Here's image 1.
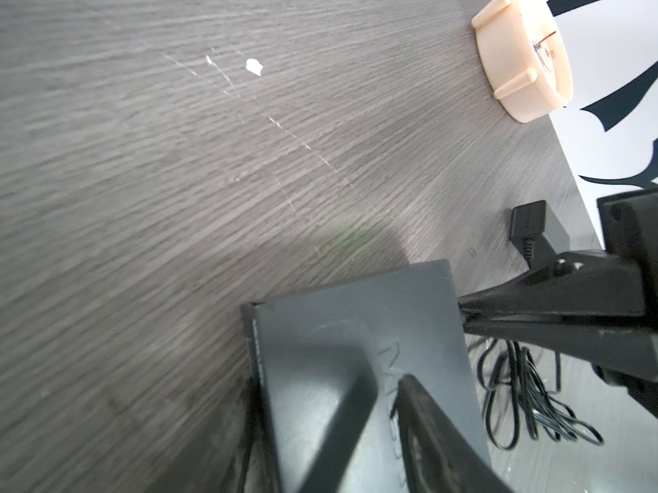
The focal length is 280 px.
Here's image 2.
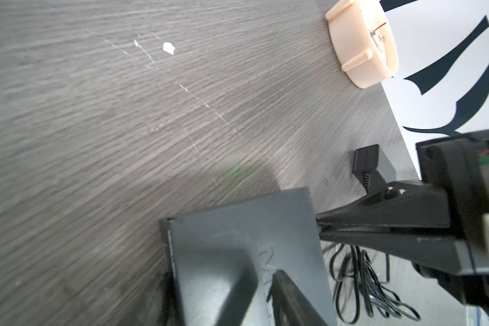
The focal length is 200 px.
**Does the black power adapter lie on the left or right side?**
Right.

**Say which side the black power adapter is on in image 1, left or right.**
Right.

